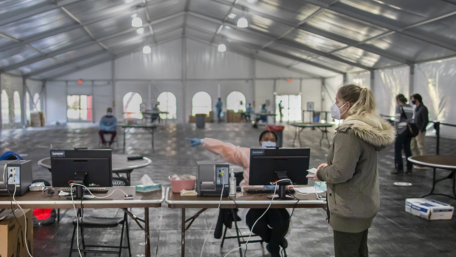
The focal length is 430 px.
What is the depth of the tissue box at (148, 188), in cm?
380.9
